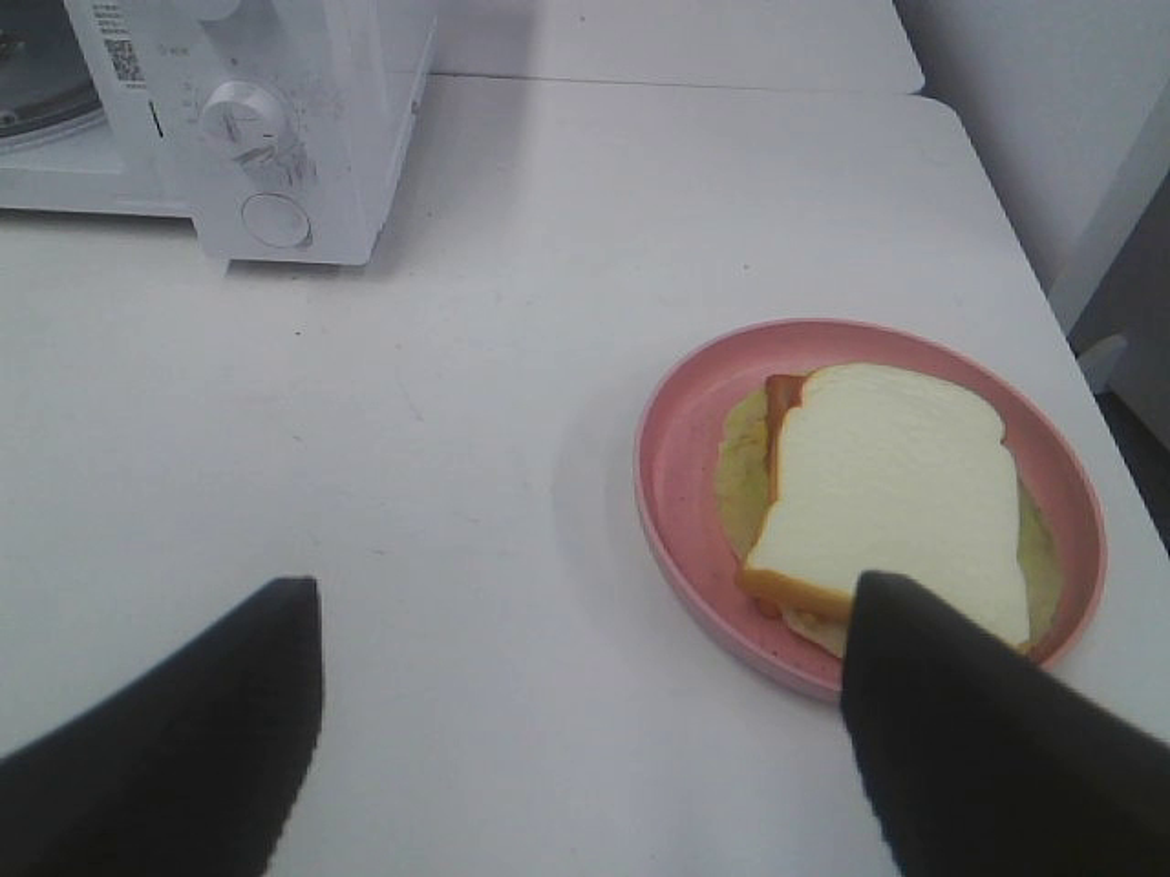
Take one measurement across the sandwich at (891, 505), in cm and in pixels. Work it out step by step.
True span ≈ 12.6 cm
Opposite edges: (720, 515), (1023, 499)
Apparent span = sqrt((1023 - 720)^2 + (515 - 499)^2) = 303 px
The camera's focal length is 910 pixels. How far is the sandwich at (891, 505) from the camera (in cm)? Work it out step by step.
Depth = focal length * true span / apparent span = 910 * 12.6 / 303 = 37.8 cm
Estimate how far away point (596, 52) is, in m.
0.728
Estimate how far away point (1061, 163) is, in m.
0.585
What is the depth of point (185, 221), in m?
0.566
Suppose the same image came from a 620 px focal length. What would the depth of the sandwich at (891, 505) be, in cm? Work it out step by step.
Depth = focal length * true span / apparent span = 620 * 12.6 / 303 = 25.8 cm
